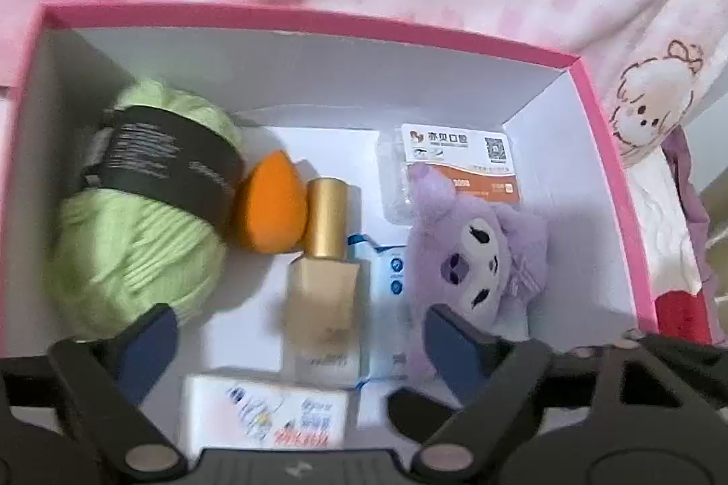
- Determine whether the beige foundation bottle is narrower than 2cm. Answer yes or no.
- No.
- I need the actual distance from the orange sponge at (270, 206) to the box at (315, 82), not the on-screen one.
- The distance separating the orange sponge at (270, 206) and the box at (315, 82) is roughly 6.9cm.
- How long is the beige foundation bottle, as best you can tell?
- The estimated length of the beige foundation bottle is 10.8cm.
- distance camera the orange sponge
- The z-distance from the camera to the orange sponge is 24.8cm.
- Can you tell how far the box at (315, 82) is from the camera?
- In camera coordinates, the box at (315, 82) has a depth of 25.9cm.
